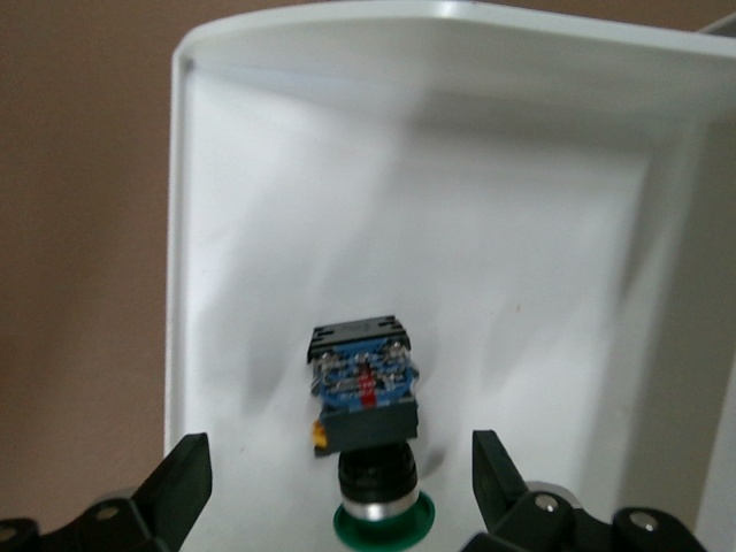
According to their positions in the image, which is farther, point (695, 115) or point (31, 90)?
point (31, 90)

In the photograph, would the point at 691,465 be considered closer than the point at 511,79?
No

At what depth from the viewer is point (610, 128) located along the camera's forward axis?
0.182 m

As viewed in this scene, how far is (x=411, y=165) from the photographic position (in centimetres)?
17.9

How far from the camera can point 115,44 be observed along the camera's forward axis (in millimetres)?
218

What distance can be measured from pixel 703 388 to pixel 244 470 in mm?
192

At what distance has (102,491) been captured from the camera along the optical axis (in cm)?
25.4

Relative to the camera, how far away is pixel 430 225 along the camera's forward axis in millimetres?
183

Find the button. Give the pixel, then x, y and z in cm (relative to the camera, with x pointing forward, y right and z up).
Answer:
[362,397], at (15.1, -0.3, -4.1)

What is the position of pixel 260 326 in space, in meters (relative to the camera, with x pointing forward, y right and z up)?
(0.183, -0.045, -0.020)

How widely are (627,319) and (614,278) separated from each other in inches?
0.73

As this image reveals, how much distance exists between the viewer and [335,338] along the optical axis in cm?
16.6

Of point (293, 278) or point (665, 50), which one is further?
point (293, 278)

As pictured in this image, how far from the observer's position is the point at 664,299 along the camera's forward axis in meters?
0.184

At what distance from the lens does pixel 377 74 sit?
16.1cm

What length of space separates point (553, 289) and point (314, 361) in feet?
0.353

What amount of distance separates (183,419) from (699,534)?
20.7 centimetres

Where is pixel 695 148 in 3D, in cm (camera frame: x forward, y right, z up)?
(17.9, 13.2, 5.2)
